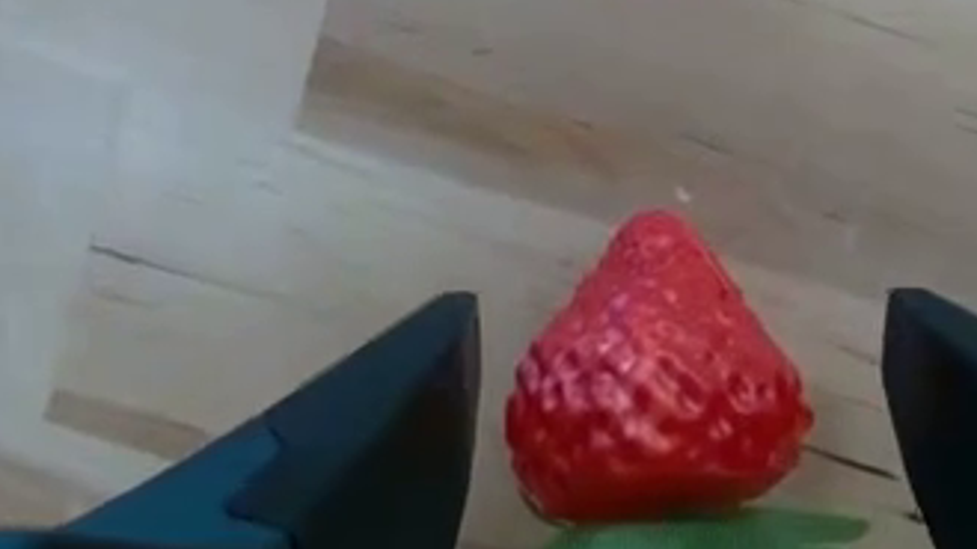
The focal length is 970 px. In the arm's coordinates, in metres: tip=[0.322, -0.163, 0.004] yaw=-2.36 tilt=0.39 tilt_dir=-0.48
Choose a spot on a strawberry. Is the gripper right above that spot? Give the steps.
Strawberry: pixel (660, 381)
Going straight down, the gripper lands at: (691, 334)
Offset right in the picture ≈ -0.003 m
Offset up in the picture ≈ -0.003 m
Picture right, in the arm's axes = (cos(yaw), sin(yaw)) = (cos(-2.36), sin(-2.36)) = (-0.710, -0.704)
Picture up, in the arm's axes = (-sin(yaw), cos(yaw)) = (0.704, -0.710)
Move = offset right × picture right + offset up × picture up = -0.003 × (-0.710, -0.704) + (-0.003) × (0.704, -0.710) = (0.000, 0.004) m
Target = tip + move = (0.322, -0.163) + (0.000, 0.004) = (0.322, -0.159) m
Length of the move = √(0.000² + 0.004²) = 0.004 m
Lined up (within 0.02 m)? 0.004 < 0.02, so yes
